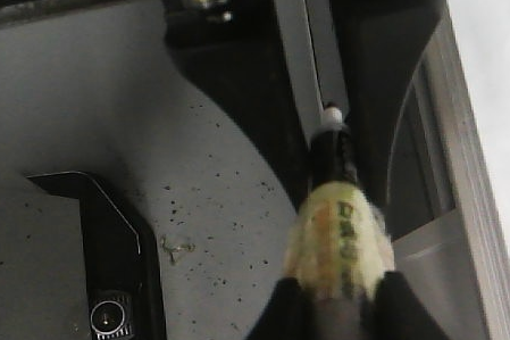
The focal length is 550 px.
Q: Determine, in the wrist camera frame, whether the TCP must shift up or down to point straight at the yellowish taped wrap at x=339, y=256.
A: up
